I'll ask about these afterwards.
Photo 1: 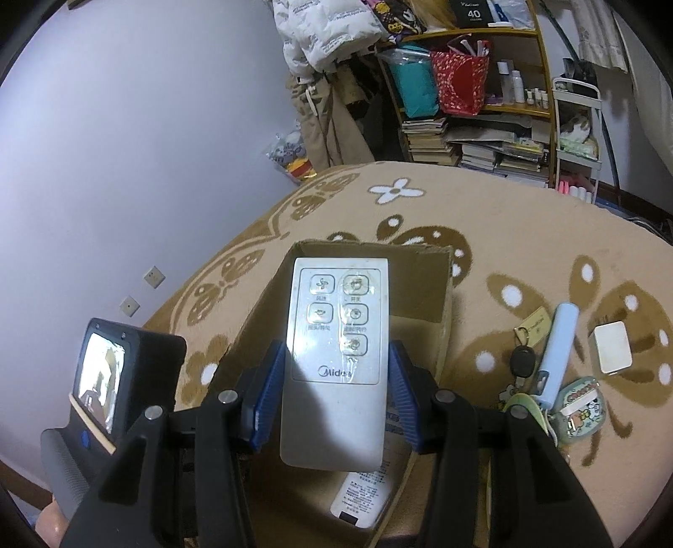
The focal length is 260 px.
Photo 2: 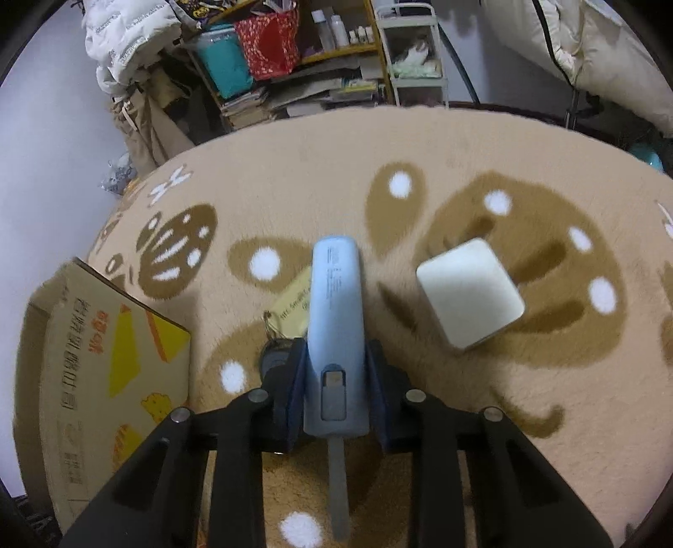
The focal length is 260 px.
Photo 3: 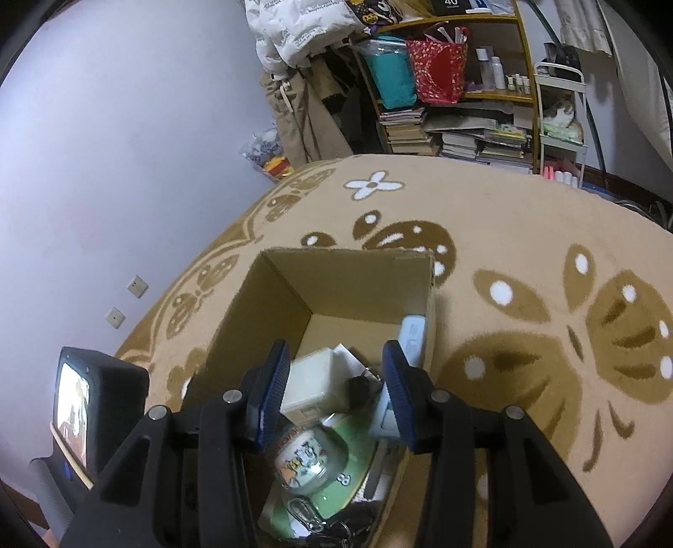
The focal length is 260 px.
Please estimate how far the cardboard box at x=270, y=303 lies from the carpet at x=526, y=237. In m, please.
The real-world distance between the cardboard box at x=270, y=303 and the carpet at x=526, y=237 is approximately 0.297 m.

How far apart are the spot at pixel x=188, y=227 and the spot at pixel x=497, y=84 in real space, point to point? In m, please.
The direct distance between the spot at pixel x=188, y=227 and the spot at pixel x=497, y=84 works out to 1.486 m.

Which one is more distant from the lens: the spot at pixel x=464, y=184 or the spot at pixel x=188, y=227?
When the spot at pixel x=464, y=184 and the spot at pixel x=188, y=227 are compared by camera distance, the farther is the spot at pixel x=188, y=227.

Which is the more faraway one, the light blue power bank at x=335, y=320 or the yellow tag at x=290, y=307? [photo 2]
Measured from the camera, the farther of the light blue power bank at x=335, y=320 and the yellow tag at x=290, y=307 is the yellow tag.

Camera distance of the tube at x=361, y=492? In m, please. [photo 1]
The z-distance from the camera to the tube at x=361, y=492 is 0.156 m.

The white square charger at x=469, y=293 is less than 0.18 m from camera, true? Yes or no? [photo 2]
yes

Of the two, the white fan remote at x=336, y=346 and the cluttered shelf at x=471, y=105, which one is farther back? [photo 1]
For the white fan remote at x=336, y=346 versus the cluttered shelf at x=471, y=105, the deeper object is the cluttered shelf.

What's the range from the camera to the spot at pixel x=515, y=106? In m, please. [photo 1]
Looking through the camera, the spot at pixel x=515, y=106 is about 0.632 m away.

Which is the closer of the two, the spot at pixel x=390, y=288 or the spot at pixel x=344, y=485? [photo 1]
Checking the spot at pixel x=390, y=288 against the spot at pixel x=344, y=485, the one with less depth is the spot at pixel x=344, y=485.

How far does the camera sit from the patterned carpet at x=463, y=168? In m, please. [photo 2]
The z-distance from the camera to the patterned carpet at x=463, y=168 is 0.184 m.

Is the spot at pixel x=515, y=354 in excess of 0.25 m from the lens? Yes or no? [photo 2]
no

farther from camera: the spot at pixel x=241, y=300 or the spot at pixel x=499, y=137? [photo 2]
Between the spot at pixel x=241, y=300 and the spot at pixel x=499, y=137, the one lying at greater depth is the spot at pixel x=499, y=137.

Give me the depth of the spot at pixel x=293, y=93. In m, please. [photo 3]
Relative to the camera, the spot at pixel x=293, y=93 sits at a depth of 0.886 m.

